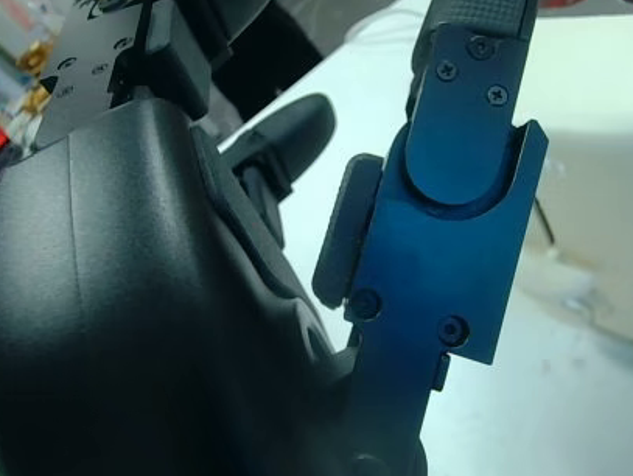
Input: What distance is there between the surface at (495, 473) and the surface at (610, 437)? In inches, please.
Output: 2.3 inches
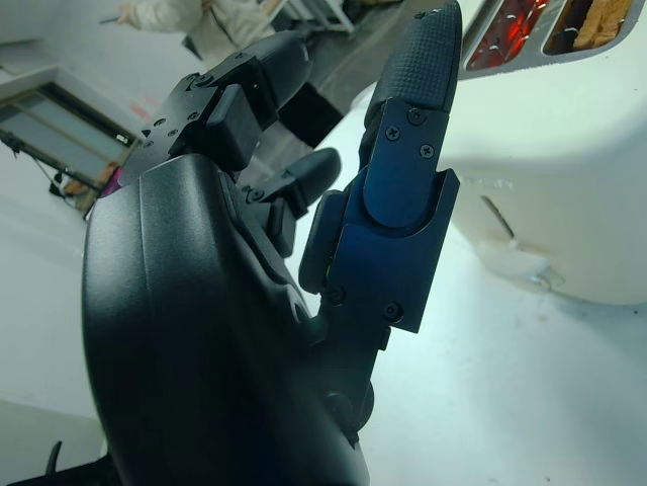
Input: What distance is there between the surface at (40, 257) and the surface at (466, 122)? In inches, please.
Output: 79.1 inches
